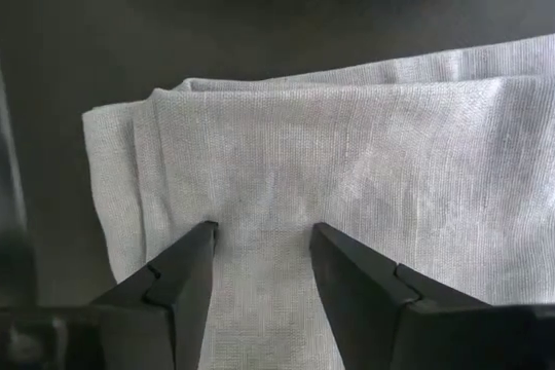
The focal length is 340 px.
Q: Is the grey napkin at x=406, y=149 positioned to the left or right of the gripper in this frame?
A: Looks like right.
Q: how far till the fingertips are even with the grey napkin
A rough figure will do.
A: Around 7 mm forward.
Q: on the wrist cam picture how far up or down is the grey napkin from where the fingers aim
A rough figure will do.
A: Should be 30 mm up.
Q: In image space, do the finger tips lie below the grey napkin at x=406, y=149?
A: Yes.
